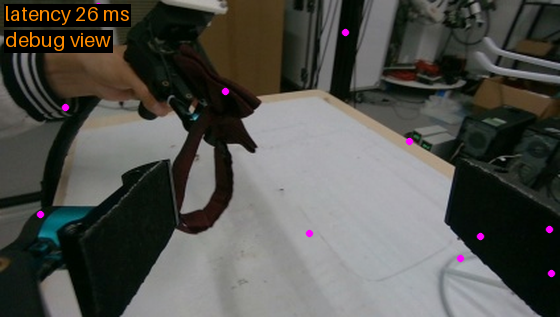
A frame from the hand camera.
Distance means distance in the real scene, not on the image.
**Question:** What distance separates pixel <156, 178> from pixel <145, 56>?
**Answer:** 0.217 metres

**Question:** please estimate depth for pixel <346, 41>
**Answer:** 1.392 metres

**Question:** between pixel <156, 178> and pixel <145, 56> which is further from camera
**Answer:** pixel <145, 56>

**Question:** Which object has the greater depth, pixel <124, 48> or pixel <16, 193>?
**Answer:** pixel <16, 193>

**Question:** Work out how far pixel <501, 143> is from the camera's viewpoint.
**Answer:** 1.396 metres

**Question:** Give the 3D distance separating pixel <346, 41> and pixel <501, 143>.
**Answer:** 0.907 metres

